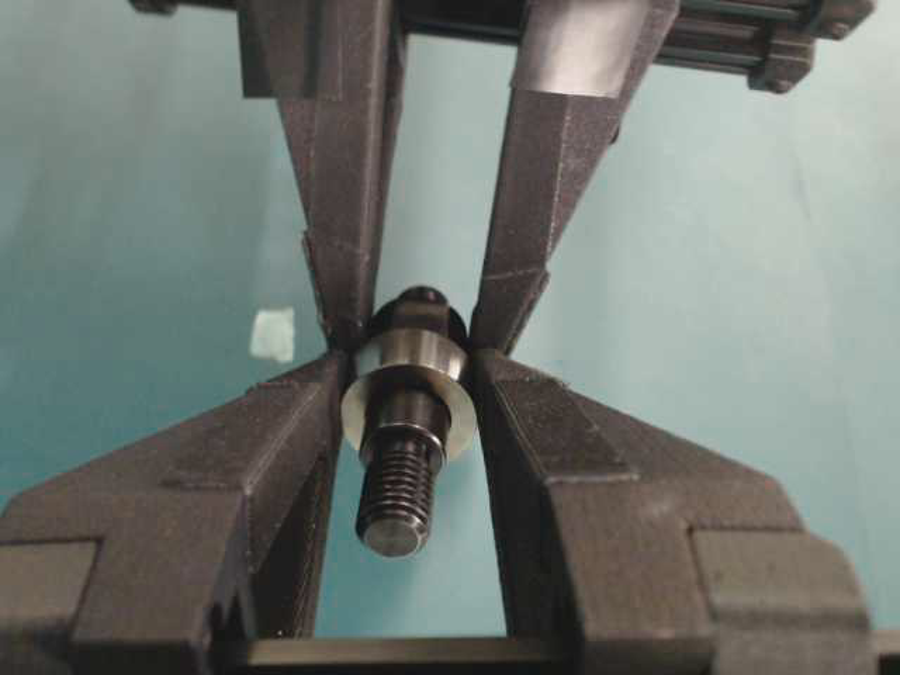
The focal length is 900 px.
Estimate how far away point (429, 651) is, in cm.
7.2
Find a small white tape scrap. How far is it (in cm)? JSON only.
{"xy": [273, 324], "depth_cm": 24.4}
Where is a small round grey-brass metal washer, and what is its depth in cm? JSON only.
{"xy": [411, 357], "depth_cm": 15.6}
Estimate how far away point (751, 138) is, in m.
0.33
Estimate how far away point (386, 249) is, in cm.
26.5
